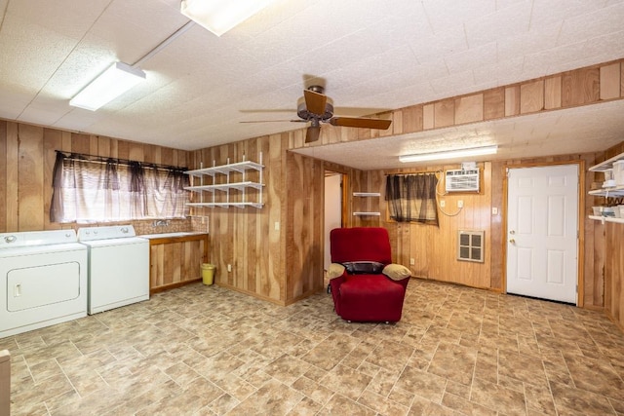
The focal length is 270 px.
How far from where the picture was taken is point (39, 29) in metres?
1.61

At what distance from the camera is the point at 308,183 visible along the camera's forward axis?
4.17 meters

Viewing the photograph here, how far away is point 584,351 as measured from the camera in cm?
260

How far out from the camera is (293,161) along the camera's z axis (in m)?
3.86

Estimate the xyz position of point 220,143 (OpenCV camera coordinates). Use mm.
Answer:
(-1533, -1082, 4523)

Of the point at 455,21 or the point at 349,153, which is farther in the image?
the point at 349,153

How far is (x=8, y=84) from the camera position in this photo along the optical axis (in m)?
2.30

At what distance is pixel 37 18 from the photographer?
1508mm

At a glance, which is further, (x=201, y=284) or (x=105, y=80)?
(x=201, y=284)

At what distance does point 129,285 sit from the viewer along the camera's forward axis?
377cm

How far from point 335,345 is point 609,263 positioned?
369 centimetres

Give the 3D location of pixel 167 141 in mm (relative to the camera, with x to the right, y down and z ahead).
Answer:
(-2366, -1083, 4395)

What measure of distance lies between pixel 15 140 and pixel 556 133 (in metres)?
6.27

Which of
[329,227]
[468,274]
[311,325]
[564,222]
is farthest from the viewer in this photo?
[329,227]

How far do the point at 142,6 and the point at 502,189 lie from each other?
497cm

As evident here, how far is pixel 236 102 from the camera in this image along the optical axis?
106 inches

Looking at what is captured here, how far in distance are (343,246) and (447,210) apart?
2.24m

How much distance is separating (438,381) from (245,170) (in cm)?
352

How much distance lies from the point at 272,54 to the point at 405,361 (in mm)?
2745

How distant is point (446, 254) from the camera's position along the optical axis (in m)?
4.83

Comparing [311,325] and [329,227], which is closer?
[311,325]

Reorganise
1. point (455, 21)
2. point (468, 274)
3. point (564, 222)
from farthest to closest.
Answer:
1. point (468, 274)
2. point (564, 222)
3. point (455, 21)

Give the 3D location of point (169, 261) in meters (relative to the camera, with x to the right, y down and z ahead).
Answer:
(-2.35, 0.88, 4.43)
